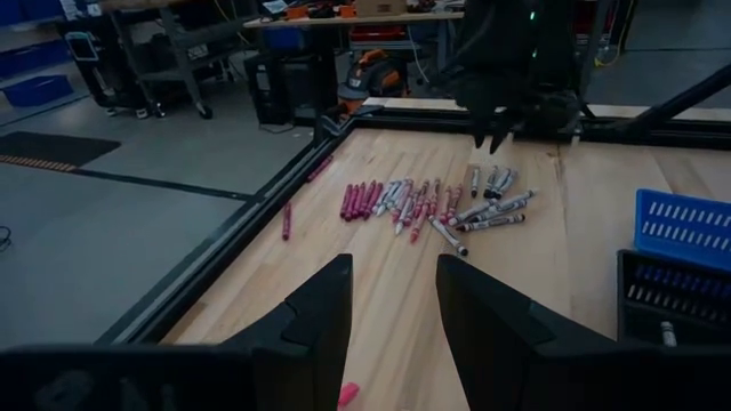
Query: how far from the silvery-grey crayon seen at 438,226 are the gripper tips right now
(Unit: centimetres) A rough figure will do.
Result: About 38 centimetres.
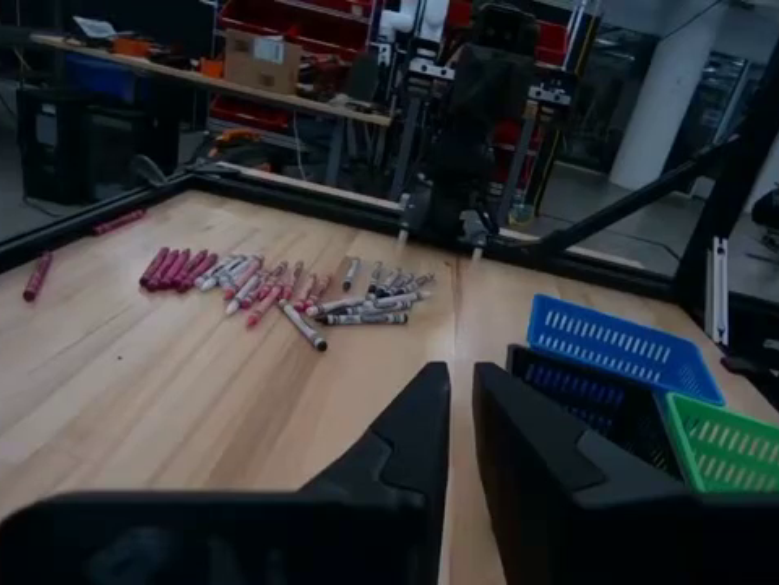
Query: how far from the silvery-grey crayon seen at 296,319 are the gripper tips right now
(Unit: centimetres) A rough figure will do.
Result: About 38 centimetres.
